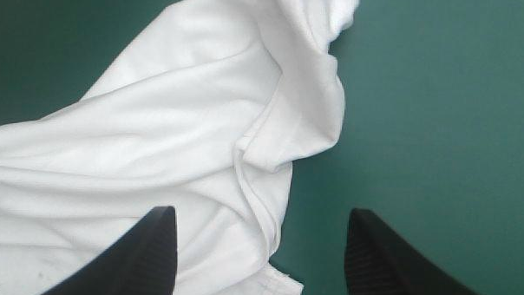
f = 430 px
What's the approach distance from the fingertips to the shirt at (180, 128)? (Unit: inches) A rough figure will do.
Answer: Around 7 in
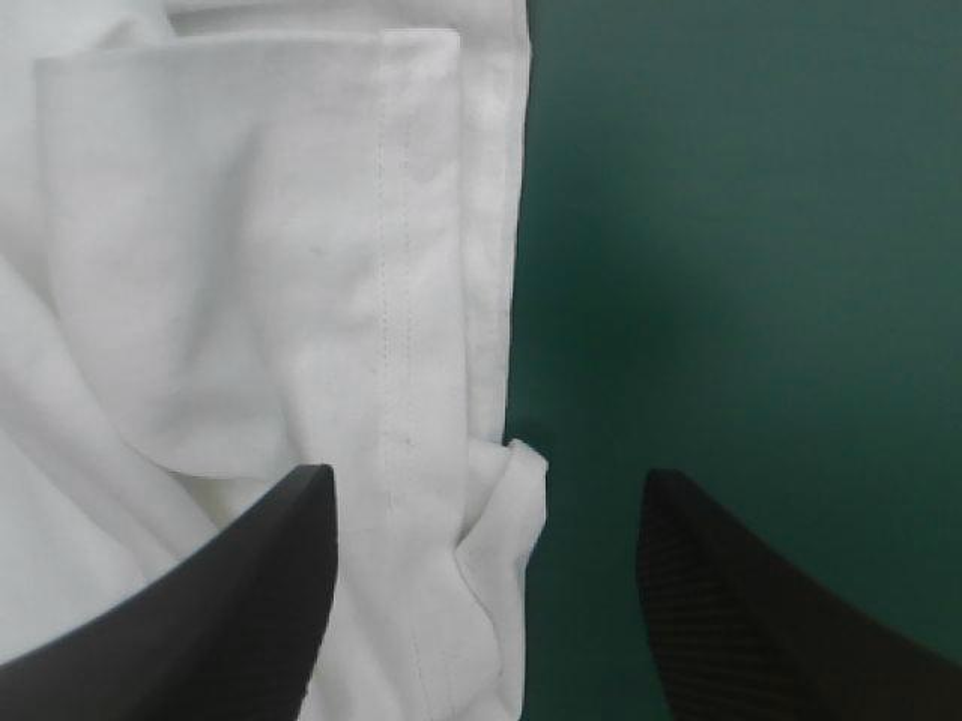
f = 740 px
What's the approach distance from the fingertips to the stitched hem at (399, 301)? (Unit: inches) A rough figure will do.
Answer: Around 3 in
